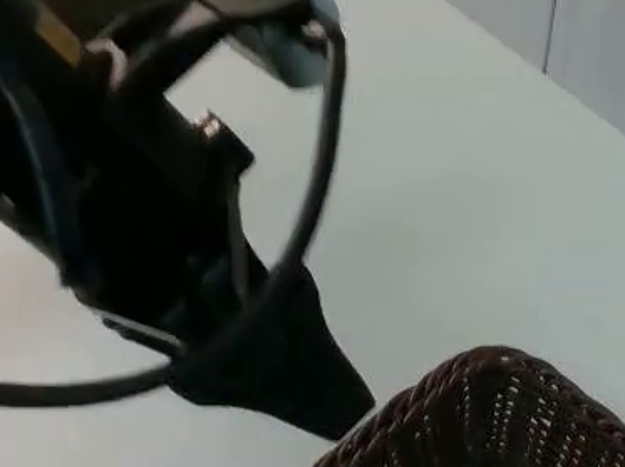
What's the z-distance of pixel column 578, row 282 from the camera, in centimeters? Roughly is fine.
65 centimeters
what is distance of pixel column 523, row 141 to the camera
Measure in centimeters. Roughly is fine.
74 centimeters
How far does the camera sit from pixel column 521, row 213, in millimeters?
694 millimeters
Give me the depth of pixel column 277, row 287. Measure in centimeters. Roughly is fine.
30 centimeters
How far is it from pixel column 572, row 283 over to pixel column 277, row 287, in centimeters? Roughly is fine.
39 centimeters
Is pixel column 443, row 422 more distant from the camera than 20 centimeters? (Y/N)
Y
